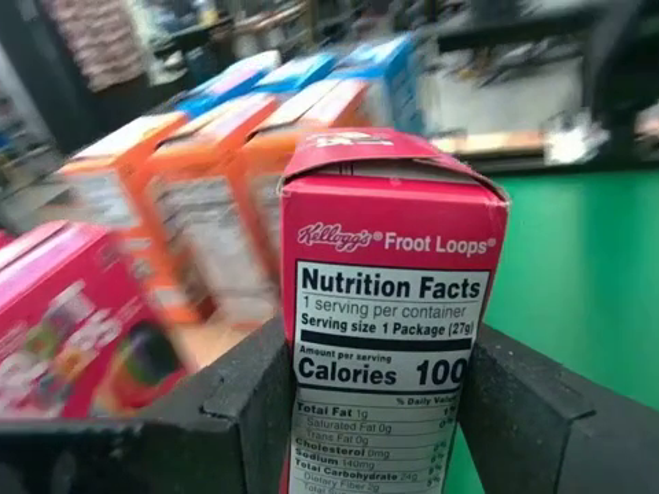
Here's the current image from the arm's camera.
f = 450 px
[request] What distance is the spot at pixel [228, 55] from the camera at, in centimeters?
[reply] 463.1
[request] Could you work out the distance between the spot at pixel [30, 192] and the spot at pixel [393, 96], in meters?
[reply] 4.730
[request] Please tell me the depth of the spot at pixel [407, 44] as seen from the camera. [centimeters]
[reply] 29.6
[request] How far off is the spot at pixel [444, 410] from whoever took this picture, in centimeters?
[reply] 9.0
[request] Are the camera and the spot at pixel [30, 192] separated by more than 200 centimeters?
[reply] yep
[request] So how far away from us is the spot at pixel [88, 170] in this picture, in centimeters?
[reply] 24.2
